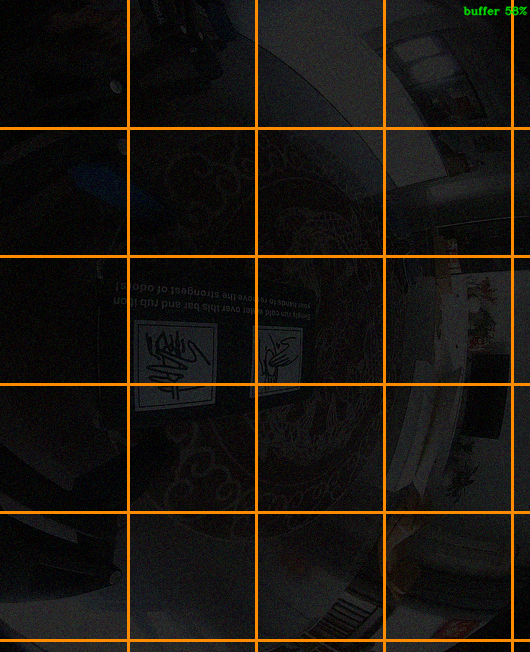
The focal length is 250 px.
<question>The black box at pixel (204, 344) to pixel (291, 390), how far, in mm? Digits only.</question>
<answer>55</answer>
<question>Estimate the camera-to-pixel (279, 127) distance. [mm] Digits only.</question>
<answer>165</answer>
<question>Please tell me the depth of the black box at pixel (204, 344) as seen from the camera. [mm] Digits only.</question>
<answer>98</answer>
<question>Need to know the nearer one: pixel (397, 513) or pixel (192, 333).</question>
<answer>pixel (192, 333)</answer>
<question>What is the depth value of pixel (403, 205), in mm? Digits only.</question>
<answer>333</answer>
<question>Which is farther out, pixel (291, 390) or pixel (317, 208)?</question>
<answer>pixel (317, 208)</answer>
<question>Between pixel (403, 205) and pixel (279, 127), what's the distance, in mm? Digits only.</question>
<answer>294</answer>
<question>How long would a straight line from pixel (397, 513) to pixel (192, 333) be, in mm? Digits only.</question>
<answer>2015</answer>
